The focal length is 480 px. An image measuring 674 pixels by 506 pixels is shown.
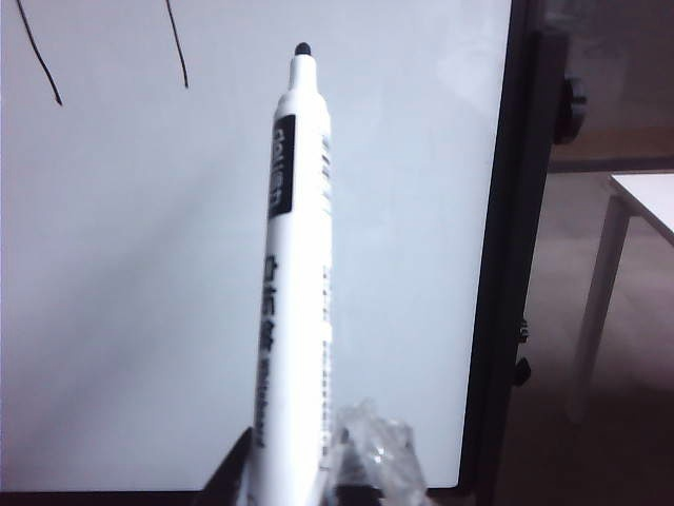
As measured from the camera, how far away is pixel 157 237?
1.313ft

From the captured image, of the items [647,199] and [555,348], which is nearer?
[647,199]

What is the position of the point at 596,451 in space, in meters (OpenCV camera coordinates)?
(0.731, 0.577, 1.386)

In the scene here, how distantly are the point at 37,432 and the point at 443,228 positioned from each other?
48.4 cm

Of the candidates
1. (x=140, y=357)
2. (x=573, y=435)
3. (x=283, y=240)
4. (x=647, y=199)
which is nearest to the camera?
(x=283, y=240)

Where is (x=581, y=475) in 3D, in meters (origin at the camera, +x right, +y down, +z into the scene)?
(0.656, 0.617, 1.321)

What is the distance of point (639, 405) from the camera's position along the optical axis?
1518mm

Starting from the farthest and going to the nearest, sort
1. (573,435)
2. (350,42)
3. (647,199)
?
(573,435) > (647,199) > (350,42)

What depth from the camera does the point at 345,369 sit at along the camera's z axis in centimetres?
47.2

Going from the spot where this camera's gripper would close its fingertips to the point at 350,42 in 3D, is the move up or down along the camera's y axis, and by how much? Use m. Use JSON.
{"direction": "up", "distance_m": 0.177}

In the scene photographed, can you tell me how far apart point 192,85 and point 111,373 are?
0.991 feet

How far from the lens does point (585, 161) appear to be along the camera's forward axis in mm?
3018

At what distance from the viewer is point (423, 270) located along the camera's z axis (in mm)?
414

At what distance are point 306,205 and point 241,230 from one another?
30.8 cm

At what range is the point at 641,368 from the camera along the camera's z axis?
64.89 inches

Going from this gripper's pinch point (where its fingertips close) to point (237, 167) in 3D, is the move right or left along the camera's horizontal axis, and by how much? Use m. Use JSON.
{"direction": "left", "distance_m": 0.072}

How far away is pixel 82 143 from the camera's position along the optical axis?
35.9 cm

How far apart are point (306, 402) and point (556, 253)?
248.0cm

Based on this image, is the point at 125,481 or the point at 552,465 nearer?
the point at 125,481

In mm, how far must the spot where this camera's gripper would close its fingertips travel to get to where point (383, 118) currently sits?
287

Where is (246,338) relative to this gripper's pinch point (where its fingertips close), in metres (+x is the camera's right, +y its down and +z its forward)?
(-0.082, 0.046, 0.359)

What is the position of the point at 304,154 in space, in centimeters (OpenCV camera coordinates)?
(-0.8, -2.1, 10.3)

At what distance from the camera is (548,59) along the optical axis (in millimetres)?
308

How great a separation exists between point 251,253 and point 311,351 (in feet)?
1.08

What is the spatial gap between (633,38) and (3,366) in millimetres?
3136

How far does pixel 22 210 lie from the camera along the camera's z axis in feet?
1.27

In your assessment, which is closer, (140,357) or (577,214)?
(140,357)
